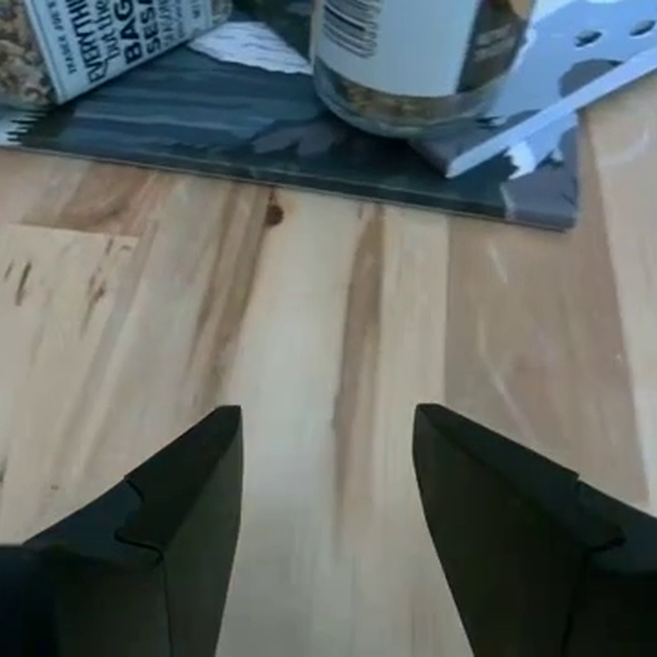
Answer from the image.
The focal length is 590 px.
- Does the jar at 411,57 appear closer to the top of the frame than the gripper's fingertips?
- Yes.
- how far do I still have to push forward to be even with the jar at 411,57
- About 63 millimeters.
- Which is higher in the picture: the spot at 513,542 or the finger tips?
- The finger tips.
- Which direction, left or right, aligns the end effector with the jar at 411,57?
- Right.
